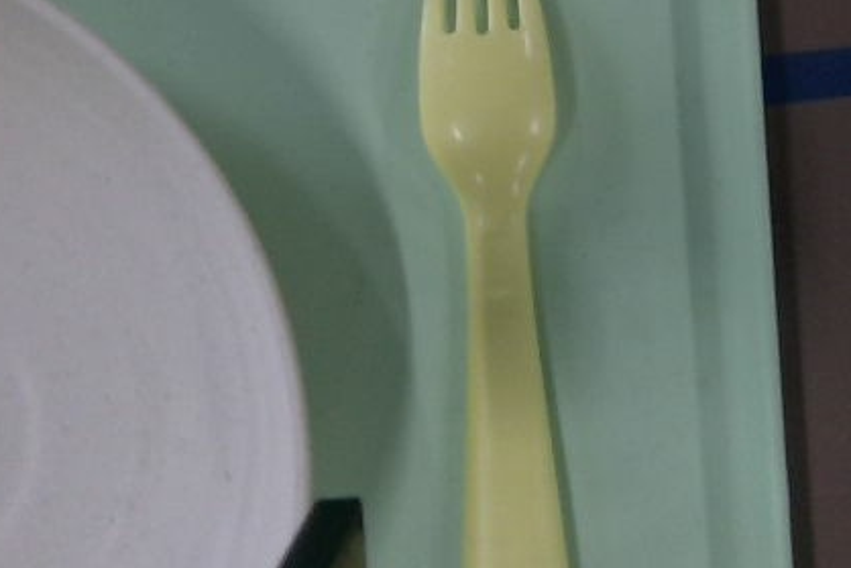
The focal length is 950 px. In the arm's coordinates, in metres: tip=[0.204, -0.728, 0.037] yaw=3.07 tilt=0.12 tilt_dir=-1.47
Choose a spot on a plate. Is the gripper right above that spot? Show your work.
Plate: pixel (106, 452)
Where the gripper would land: (624, 460)
Offset right in the image ≈ -0.109 m
Offset up in the image ≈ 0.003 m
Image right, in the arm's axes = (cos(yaw), sin(yaw)) = (cos(3.07), sin(3.07)) = (-0.997, 0.072)
Image up, in the arm's axes = (-sin(yaw), cos(yaw)) = (-0.072, -0.997)
Move = offset right · image right + offset up · image up = -0.109 · (-0.997, 0.072) + 0.003 · (-0.072, -0.997) = (0.108, -0.011) m
Target = tip + move = (0.204, -0.728) + (0.108, -0.011) = (0.312, -0.739) m
Length of the move = √(0.108² + (-0.011)²) = 0.109 m
Lined up (within 0.02 m)? 0.109 ≥ 0.02, so no
